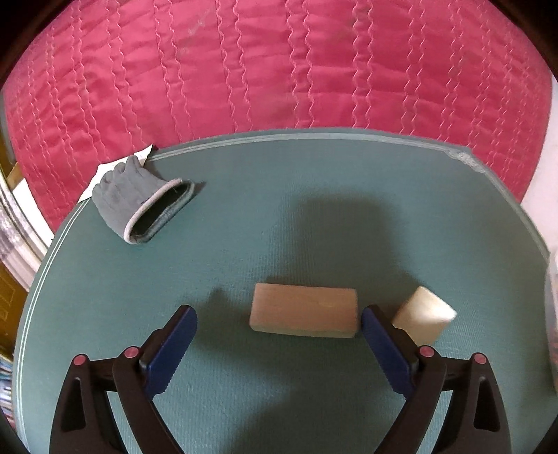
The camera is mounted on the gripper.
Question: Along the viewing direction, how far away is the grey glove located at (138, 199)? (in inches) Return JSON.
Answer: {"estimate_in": 7.8}

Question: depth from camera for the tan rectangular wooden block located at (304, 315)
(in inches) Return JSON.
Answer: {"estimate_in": 4.5}

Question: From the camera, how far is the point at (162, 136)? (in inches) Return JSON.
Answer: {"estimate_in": 11.9}

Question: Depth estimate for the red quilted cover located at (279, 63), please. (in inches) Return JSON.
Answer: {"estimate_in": 9.4}

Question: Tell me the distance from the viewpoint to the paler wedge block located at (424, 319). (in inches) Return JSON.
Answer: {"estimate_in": 3.8}

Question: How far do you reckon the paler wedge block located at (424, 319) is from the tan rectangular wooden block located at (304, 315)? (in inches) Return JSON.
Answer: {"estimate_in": 2.8}

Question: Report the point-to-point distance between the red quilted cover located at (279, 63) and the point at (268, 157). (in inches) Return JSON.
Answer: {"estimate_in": 6.5}

